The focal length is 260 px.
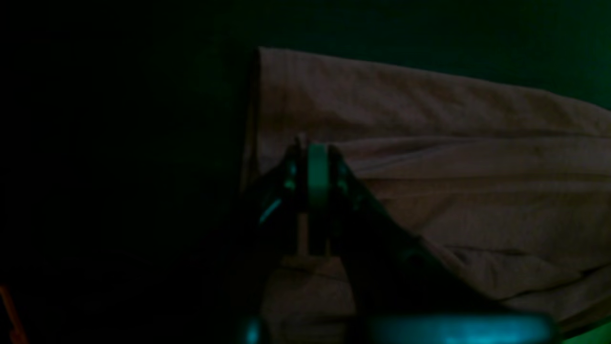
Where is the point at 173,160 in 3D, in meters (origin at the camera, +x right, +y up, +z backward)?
(-0.089, 0.009, -0.168)

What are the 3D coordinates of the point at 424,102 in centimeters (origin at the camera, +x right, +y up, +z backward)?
(8.5, 5.4, -19.4)

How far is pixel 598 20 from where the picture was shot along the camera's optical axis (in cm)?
21.3

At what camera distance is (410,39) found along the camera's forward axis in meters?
0.185

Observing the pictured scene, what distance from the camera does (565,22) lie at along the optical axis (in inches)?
8.16

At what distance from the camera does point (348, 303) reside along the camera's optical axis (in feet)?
0.652

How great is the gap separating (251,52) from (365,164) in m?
0.108

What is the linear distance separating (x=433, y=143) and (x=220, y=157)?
0.514 feet

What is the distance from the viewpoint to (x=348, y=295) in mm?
198

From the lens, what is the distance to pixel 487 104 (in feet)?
0.672

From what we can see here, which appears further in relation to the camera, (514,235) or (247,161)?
(514,235)

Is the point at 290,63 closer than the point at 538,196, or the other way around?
the point at 290,63

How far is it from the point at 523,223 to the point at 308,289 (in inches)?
7.87

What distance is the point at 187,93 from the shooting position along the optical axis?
165 mm

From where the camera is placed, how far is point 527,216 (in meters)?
0.229

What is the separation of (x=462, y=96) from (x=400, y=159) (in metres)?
0.071

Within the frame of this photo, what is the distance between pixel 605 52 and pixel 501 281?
21.8 centimetres

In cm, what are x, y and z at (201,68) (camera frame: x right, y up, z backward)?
(-7.0, 6.8, -16.5)

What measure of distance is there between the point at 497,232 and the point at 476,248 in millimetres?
24

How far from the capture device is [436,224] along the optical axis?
21.1cm

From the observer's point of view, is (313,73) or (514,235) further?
(514,235)
